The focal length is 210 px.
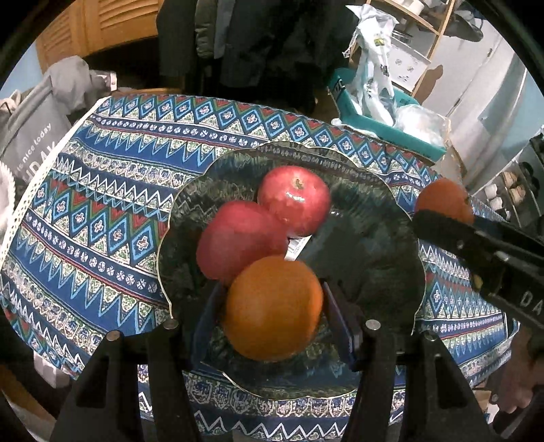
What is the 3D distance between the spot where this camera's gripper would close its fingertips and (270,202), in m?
0.078

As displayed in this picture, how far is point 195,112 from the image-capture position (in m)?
0.256

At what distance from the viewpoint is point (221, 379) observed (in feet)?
0.451

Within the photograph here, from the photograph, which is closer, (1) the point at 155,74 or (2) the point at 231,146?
(2) the point at 231,146

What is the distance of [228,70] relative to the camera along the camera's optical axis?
0.355m

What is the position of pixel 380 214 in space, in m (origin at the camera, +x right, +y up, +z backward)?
(0.122, 0.016, -0.208)

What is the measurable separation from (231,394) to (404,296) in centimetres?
17.9

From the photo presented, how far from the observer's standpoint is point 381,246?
0.206 m

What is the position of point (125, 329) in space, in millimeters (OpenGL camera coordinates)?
(-136, -94, -144)

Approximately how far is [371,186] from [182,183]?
21.6 cm

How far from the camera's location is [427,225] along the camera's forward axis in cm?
9.3

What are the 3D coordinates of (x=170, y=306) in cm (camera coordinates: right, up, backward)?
(-7.0, -5.4, -12.7)

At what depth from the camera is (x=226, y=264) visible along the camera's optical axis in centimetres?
13.8

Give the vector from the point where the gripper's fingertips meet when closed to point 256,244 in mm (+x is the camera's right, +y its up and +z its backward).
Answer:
(-9, 24, -13)

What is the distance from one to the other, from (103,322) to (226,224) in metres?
0.162

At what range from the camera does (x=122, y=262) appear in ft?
0.574

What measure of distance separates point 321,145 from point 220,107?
0.158 metres

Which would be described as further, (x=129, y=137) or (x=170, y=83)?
(x=170, y=83)

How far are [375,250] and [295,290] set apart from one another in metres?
0.157

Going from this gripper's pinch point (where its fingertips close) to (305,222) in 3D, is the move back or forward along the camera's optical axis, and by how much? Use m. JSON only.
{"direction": "forward", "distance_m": 0.052}

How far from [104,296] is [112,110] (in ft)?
1.003

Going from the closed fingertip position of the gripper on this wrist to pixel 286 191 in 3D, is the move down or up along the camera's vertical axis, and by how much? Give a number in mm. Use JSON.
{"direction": "up", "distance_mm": 67}

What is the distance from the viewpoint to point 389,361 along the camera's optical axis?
51 millimetres

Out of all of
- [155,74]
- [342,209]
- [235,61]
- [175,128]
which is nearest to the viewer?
[342,209]

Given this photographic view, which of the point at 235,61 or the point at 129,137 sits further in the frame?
the point at 235,61

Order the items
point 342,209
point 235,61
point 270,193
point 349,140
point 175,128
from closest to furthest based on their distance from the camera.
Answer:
1. point 270,193
2. point 342,209
3. point 175,128
4. point 349,140
5. point 235,61

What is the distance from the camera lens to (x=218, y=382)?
135mm
